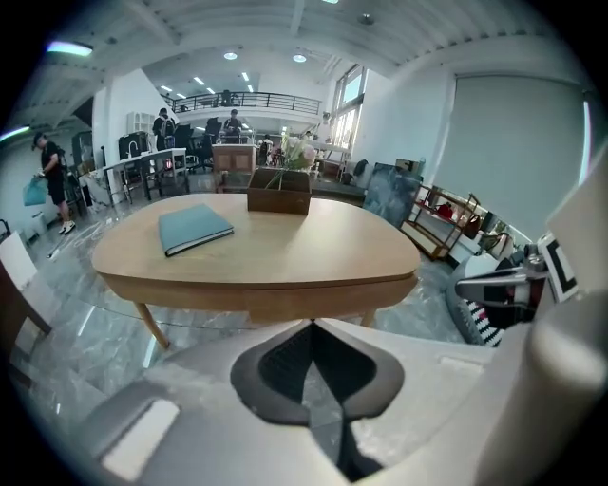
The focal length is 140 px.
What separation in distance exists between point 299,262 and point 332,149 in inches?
119.67

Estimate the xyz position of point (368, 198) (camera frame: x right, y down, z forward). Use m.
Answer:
(0.875, -0.692, 1.920)

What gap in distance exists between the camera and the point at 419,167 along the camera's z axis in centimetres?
146.4

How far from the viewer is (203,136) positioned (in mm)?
1991

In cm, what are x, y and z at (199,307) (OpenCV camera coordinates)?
(-23.5, 13.1, 25.3)

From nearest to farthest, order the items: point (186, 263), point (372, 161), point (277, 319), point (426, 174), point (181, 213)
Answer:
point (186, 263) → point (277, 319) → point (181, 213) → point (426, 174) → point (372, 161)

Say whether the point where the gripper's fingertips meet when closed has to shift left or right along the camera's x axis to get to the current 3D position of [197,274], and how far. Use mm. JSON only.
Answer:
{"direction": "left", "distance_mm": 180}

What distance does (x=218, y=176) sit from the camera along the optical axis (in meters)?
1.843

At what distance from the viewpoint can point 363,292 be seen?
263 millimetres

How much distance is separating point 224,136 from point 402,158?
363.4cm

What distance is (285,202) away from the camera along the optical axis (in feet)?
1.372

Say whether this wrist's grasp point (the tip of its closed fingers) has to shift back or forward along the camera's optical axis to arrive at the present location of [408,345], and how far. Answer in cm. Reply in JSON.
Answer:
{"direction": "back", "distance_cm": 5.1}

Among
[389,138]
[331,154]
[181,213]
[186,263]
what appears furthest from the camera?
[331,154]

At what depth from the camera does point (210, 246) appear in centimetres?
25.0

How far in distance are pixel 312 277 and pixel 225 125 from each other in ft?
13.915

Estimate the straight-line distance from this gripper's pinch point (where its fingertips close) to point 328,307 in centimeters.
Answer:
17.0

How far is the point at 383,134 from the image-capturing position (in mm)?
2041

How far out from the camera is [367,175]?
241.7cm

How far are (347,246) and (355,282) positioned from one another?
106 mm

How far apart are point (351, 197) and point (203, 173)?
273.0 centimetres

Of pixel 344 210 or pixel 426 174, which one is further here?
pixel 426 174

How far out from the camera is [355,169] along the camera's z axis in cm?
250.5

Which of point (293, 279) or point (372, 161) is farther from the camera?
point (372, 161)

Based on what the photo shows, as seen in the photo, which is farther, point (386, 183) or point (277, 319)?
point (386, 183)

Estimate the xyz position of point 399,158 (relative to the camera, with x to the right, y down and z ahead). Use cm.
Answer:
(143.0, -136.8, 179.8)

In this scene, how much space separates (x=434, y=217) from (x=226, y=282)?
2116 millimetres

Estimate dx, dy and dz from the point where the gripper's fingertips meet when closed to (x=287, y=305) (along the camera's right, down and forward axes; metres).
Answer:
(-0.043, 0.050, 0.130)
